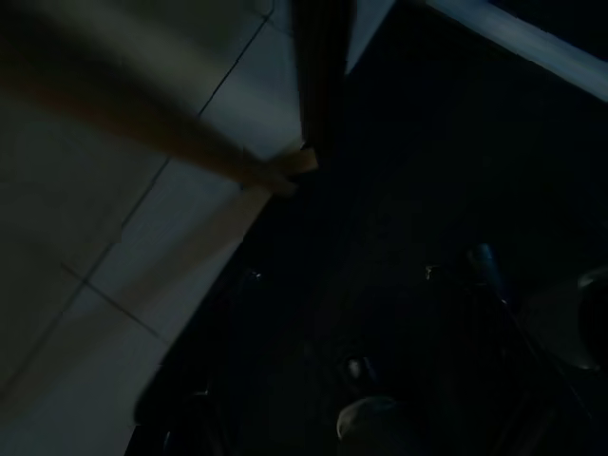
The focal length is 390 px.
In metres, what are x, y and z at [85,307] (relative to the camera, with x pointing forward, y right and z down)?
(0.660, -0.397, 0.150)

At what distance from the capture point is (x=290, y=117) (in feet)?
2.146

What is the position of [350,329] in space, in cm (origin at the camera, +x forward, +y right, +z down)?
(61.7, 6.1, 17.3)

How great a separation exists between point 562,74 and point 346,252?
46.1 centimetres

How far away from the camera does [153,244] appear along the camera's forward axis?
0.660 m

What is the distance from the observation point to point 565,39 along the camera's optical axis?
2.088ft

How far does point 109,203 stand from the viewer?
68.0cm

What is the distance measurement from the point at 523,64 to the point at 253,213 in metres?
0.522

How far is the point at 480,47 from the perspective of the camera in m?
0.659

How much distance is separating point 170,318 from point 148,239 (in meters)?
0.141

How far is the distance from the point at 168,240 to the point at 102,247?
125 mm

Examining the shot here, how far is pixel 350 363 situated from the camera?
0.606 metres

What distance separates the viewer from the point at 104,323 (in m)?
0.652

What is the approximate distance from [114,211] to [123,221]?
0.086ft

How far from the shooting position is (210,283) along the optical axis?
2.113 ft

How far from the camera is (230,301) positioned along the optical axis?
88 millimetres

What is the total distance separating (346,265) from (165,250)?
31.1 centimetres

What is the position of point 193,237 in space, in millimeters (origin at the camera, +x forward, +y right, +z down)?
(655, -204, 28)
